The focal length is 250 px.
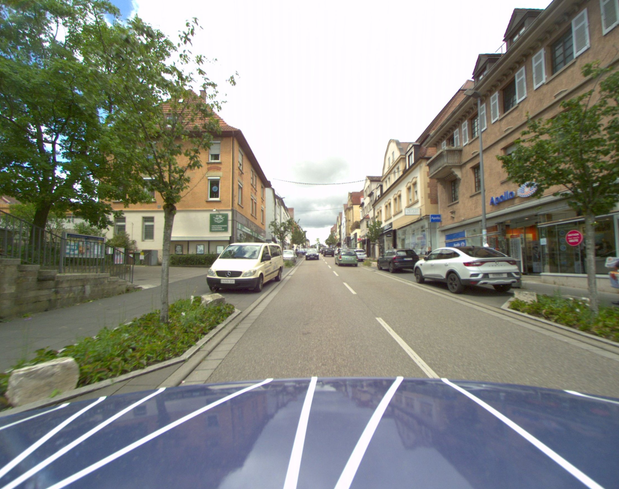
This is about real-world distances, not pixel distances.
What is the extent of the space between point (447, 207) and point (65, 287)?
760 inches

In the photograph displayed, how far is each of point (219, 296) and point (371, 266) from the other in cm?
1562

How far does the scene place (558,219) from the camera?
10.3m

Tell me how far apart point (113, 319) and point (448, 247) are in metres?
17.9

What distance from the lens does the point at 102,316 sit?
20.8 feet

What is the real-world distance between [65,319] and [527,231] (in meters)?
20.4

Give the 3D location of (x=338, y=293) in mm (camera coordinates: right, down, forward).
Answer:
(1117, 1859, 9560)

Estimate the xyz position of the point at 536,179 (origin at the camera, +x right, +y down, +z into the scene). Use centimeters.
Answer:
(519, -148, 570)

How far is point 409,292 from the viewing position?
9.63m

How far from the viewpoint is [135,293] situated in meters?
9.22

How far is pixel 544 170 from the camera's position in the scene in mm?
5778

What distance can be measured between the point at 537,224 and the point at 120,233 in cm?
2658

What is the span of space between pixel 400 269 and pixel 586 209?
1024cm

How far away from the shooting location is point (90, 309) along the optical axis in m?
7.01

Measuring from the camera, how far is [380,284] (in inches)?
462

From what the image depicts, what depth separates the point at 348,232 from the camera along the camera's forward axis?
202 ft

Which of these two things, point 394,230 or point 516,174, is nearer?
point 516,174

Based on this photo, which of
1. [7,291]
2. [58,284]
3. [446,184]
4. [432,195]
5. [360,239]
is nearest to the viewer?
[7,291]

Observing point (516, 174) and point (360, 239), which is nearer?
point (516, 174)

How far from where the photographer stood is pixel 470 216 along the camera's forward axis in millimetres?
14557

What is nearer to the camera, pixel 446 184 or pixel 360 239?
pixel 446 184

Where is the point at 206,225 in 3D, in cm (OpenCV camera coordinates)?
(-831, -150, 2081)

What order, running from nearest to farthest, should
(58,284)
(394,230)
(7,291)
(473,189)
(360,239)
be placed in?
1. (7,291)
2. (58,284)
3. (473,189)
4. (394,230)
5. (360,239)
